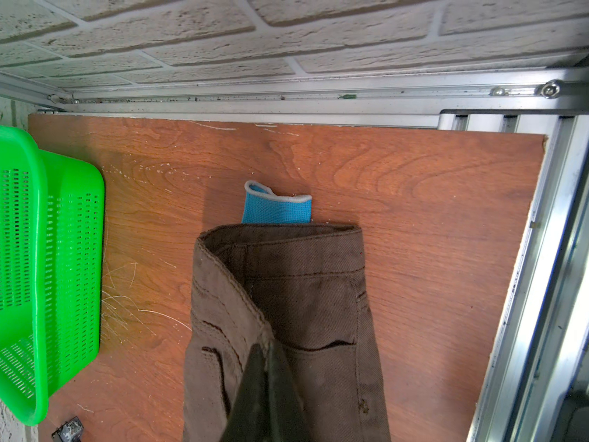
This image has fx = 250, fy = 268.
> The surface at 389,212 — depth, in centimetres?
22.1
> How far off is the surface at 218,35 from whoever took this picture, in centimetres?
19.8
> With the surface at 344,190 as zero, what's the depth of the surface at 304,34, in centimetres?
-4.1
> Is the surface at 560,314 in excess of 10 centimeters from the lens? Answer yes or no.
Yes.
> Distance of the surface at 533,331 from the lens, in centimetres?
21.3
